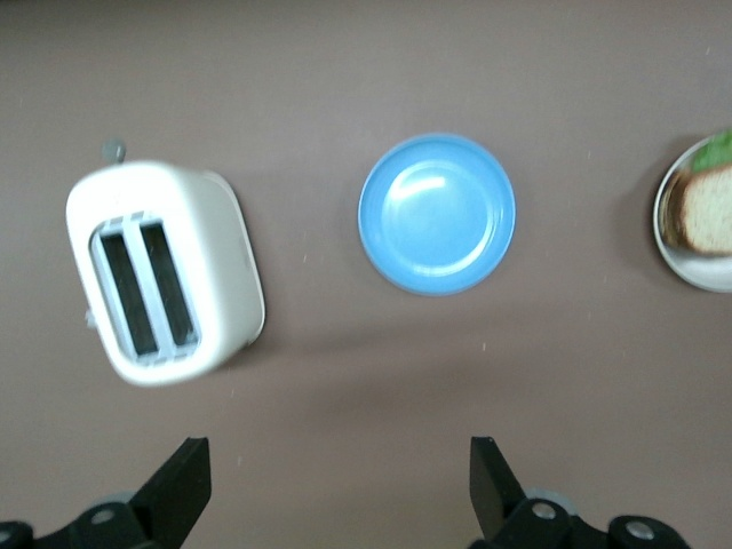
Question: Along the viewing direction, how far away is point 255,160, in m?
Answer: 0.575 m or so.

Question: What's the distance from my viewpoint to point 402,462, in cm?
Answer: Maybe 62.2 cm.

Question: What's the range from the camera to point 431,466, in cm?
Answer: About 62.2 cm from the camera.

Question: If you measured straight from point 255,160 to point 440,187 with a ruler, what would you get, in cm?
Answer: ~24.2 cm

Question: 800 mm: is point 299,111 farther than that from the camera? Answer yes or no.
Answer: No

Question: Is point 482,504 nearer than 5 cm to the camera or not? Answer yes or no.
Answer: No

